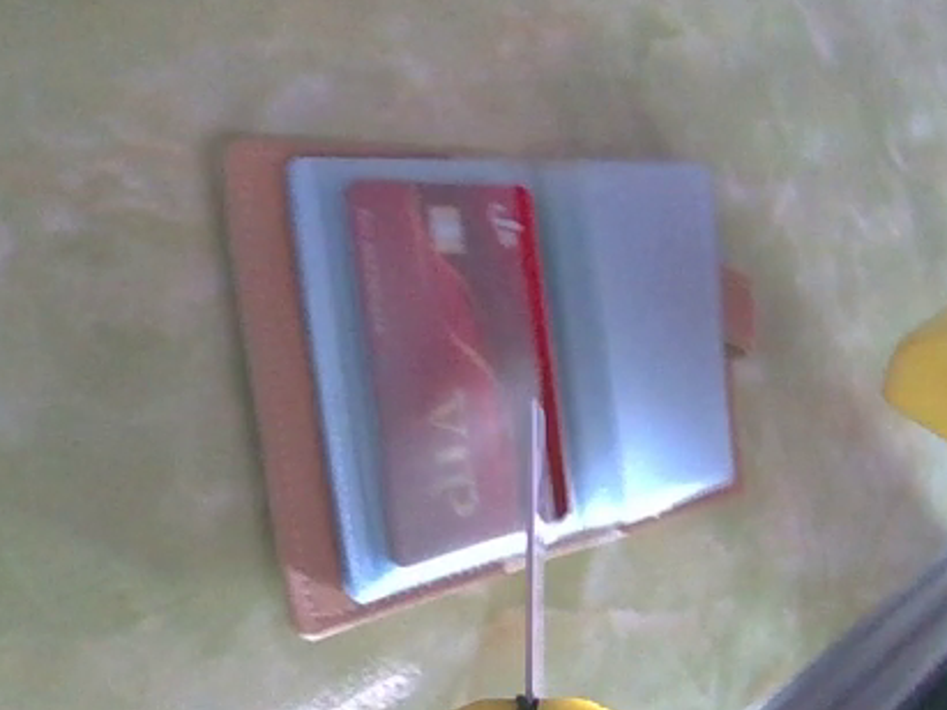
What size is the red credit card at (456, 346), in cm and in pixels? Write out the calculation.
True span ≈ 8.3 cm
Edge pixels: (437, 185), (480, 540)
Span in pixels = √((480 - 437)² + (540 - 185)²) = 358 px
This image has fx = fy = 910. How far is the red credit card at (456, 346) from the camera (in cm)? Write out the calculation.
Depth = focal length × true span / span in pixels = 910 × 8.3 / 358 = 21.1 cm
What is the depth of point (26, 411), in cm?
16.2
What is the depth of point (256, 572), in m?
0.188
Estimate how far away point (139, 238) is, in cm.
17.7
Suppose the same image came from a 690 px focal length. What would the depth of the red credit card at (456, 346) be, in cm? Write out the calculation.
Depth = focal length × true span / span in pixels = 690 × 8.3 / 358 = 16.0 cm
